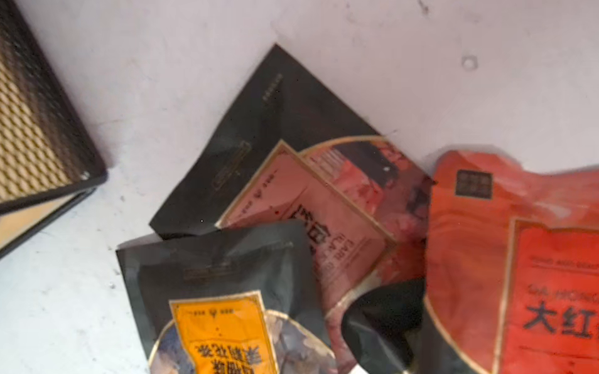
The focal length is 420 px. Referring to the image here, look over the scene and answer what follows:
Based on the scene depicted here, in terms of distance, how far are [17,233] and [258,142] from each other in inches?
4.00

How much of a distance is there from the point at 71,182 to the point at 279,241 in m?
0.074

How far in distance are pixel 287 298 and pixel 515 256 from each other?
0.225 feet

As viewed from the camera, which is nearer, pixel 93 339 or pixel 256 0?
pixel 256 0

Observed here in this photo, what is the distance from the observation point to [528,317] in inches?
5.12

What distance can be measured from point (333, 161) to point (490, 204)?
47mm

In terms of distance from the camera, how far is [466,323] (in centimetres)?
13.1

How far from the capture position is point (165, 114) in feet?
0.483

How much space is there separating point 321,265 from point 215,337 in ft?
0.150

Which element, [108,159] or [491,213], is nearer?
[491,213]

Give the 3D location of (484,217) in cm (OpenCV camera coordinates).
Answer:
(5.3, 0.8, 13.2)

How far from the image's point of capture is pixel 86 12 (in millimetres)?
144

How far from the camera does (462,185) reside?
133 mm

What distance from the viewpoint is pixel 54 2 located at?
14.4 centimetres

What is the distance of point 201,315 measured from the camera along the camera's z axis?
150 mm

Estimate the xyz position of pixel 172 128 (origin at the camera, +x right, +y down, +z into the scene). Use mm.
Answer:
(-47, -20, 148)

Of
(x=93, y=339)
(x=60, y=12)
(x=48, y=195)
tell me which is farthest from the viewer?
(x=93, y=339)

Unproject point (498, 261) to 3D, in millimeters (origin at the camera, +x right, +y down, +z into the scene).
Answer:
(56, 20, 131)

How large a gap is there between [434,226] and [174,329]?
9.8 cm

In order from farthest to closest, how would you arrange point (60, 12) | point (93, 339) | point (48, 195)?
point (93, 339), point (60, 12), point (48, 195)

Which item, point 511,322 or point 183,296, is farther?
point 183,296

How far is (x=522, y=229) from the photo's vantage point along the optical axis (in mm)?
131

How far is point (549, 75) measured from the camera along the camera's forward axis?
0.134 meters
